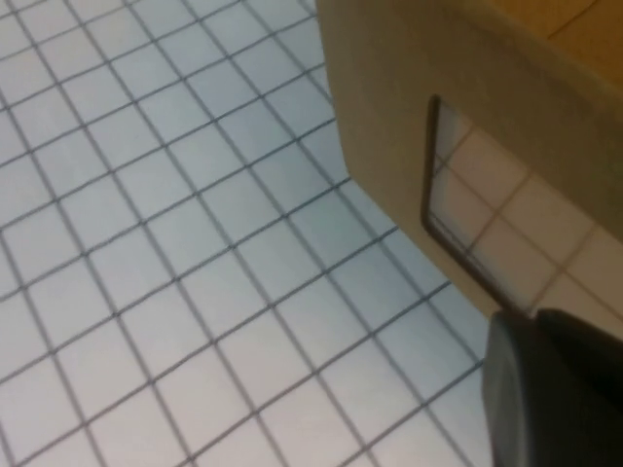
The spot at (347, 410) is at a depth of 32.7 centimetres.
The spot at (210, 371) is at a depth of 34.0 centimetres.
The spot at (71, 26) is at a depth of 48.7 centimetres.
